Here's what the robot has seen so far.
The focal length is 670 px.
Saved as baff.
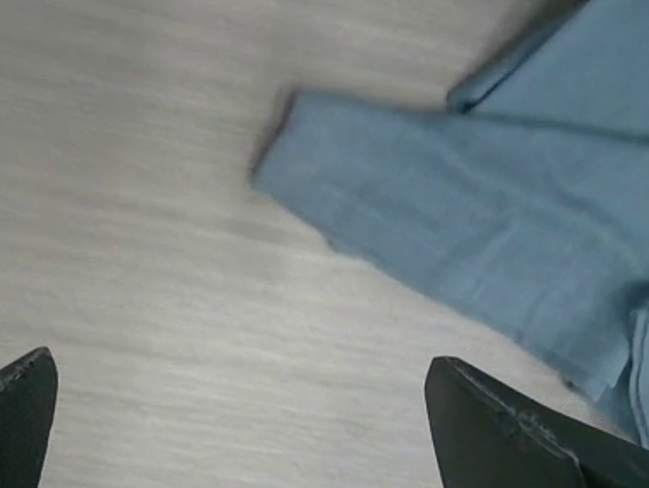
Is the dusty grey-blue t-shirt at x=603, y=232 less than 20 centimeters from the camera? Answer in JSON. {"answer": false}
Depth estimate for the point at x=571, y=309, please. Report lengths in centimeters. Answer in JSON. {"answer_cm": 35}
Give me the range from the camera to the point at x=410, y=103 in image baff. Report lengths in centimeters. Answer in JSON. {"answer_cm": 32}
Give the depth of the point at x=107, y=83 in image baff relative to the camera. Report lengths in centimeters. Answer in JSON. {"answer_cm": 29}
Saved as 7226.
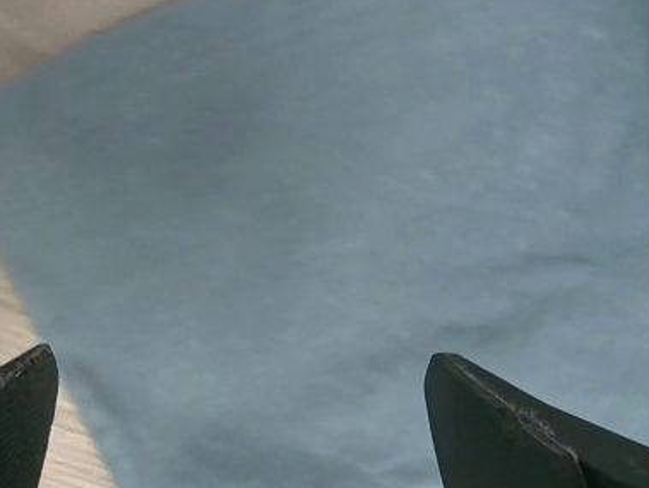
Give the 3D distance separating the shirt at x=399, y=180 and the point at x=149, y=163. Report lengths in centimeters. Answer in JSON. {"answer_cm": 8}
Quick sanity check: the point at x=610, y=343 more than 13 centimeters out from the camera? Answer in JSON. {"answer": true}
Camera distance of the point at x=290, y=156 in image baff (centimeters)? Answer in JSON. {"answer_cm": 31}
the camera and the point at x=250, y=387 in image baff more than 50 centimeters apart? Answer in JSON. {"answer": false}
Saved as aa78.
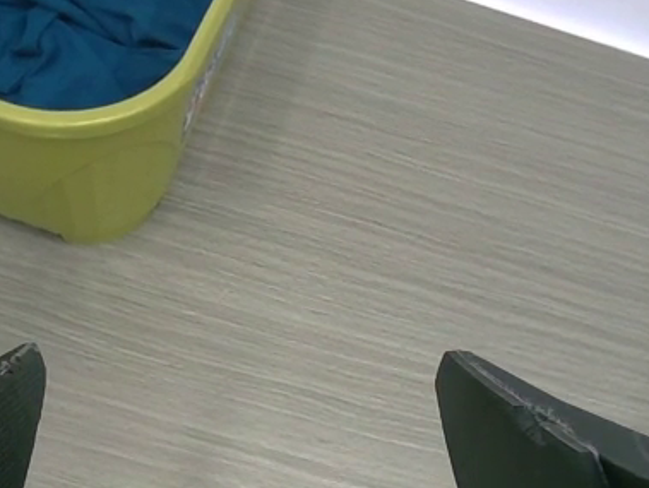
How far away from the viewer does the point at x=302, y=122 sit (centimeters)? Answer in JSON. {"answer_cm": 56}
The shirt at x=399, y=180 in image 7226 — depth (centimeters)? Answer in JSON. {"answer_cm": 23}
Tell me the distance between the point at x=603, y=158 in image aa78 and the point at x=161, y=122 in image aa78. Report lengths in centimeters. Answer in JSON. {"answer_cm": 41}
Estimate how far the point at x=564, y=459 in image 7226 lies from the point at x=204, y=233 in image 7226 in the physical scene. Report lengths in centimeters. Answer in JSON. {"answer_cm": 14}
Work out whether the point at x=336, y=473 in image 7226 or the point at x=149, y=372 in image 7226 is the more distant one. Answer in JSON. {"answer": "point at x=336, y=473 in image 7226"}
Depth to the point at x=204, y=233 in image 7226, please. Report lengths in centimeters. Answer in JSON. {"answer_cm": 21}
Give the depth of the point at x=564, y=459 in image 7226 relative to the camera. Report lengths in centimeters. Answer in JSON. {"answer_cm": 9}
